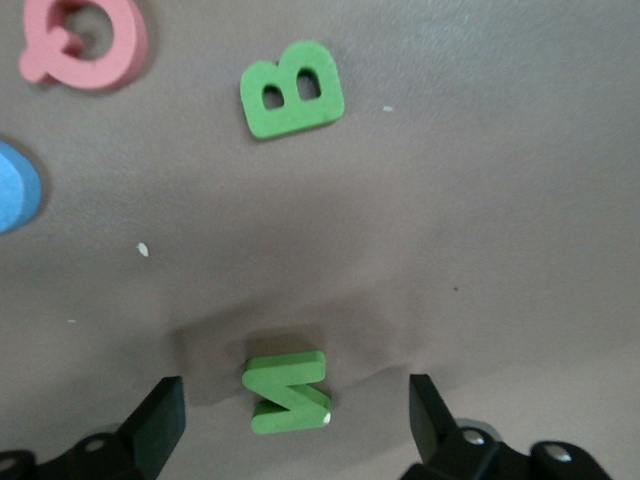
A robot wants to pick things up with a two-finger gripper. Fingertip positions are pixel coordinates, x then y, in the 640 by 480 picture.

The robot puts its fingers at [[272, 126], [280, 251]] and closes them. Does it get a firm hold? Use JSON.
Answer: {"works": false, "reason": "finger_hits_object"}

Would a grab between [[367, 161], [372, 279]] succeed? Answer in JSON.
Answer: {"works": false, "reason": "misses"}

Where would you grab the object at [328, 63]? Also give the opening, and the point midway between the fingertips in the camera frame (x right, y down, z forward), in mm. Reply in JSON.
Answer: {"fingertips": [[210, 102], [373, 80]], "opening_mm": 53, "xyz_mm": [-10, -48, 124]}

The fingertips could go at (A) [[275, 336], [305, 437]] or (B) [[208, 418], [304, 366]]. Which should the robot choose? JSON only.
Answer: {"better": "A", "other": "finger_hits_object"}

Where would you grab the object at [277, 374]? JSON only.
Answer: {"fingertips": [[276, 298], [298, 470]]}

